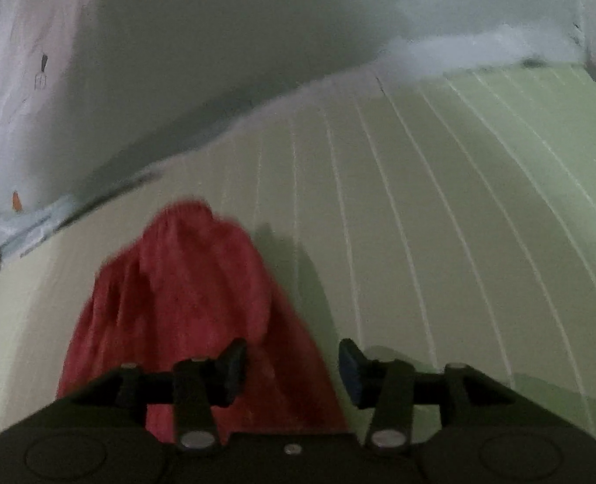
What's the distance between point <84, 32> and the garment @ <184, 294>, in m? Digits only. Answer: 0.336
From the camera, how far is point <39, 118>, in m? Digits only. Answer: 0.327
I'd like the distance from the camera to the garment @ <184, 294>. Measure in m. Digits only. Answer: 0.163
